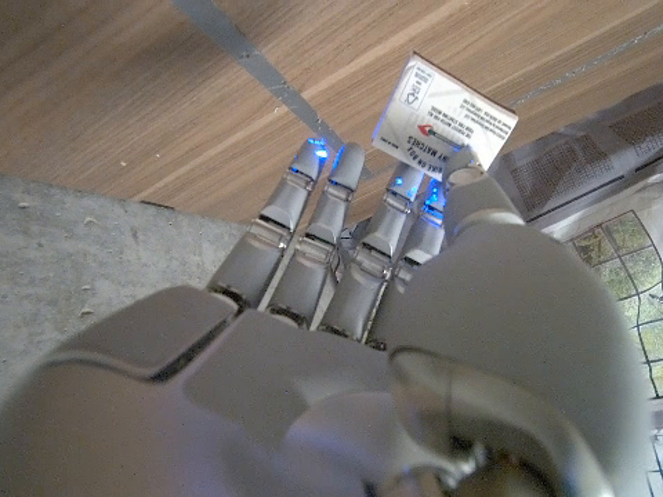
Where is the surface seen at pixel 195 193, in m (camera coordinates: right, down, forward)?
(-0.167, -0.062, 0.403)

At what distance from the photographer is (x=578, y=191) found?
593 millimetres

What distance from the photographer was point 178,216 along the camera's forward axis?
0.435m

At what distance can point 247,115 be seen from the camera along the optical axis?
0.300m

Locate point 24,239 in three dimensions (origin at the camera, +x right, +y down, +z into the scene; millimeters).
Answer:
(-249, -6, 278)

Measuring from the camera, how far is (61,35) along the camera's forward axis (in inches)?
7.61

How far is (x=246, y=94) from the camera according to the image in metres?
0.275

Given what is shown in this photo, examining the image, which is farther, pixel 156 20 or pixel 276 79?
pixel 276 79

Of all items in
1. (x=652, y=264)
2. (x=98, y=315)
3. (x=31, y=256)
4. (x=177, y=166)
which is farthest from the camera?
(x=652, y=264)

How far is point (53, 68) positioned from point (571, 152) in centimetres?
80.0

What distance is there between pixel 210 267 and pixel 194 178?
13.1cm

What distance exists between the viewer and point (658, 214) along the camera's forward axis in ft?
1.682

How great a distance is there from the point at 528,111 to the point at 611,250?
11.93 inches

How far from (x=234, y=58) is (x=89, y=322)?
247 mm

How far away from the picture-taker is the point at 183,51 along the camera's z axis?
22.3 centimetres

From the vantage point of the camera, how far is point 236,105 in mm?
285

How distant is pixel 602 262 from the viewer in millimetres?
545

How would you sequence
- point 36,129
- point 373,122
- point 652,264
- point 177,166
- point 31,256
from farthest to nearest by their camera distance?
point 652,264
point 373,122
point 177,166
point 31,256
point 36,129

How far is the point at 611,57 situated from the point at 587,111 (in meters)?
0.220

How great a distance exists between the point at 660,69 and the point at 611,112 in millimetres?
96

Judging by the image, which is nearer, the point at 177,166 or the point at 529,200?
the point at 177,166

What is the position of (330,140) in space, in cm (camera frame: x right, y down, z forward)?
(0.1, -12.3, 38.6)

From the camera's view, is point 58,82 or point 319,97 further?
point 319,97
